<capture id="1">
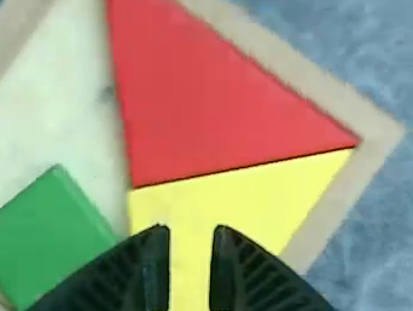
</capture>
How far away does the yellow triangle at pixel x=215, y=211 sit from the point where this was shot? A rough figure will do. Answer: 16 cm
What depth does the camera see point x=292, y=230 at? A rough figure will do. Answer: 16 cm
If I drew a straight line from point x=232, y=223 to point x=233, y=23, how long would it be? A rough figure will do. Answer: 6 cm
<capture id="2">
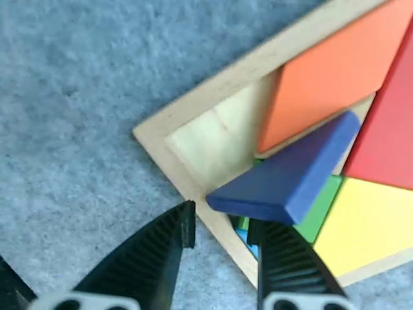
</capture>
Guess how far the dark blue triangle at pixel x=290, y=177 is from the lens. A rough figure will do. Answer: 9 cm
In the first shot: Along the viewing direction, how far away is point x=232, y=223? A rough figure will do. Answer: 16 cm
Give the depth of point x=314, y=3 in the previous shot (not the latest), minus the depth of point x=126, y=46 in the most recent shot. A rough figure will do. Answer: 6 cm
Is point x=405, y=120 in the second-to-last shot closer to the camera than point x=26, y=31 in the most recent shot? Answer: no
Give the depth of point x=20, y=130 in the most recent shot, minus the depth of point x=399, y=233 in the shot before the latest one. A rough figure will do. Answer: -5 cm
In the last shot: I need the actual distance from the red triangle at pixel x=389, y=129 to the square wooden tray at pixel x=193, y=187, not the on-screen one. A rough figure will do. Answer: 8 cm
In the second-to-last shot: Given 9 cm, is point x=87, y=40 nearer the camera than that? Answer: no
